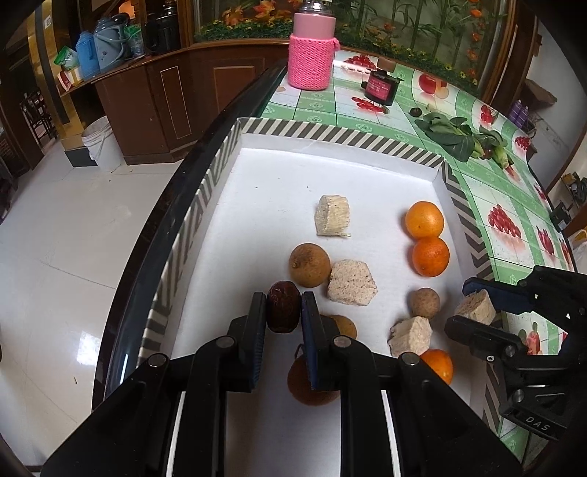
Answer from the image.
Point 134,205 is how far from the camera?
Approx. 113.6 cm
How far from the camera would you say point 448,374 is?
Approx. 9.0 cm
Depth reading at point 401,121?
Approx. 30.0 cm
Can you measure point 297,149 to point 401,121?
Approx. 23.1 cm
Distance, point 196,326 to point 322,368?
Approx. 8.7 cm
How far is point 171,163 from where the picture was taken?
Approx. 133.4 cm
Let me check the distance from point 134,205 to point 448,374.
Approx. 146.5 cm
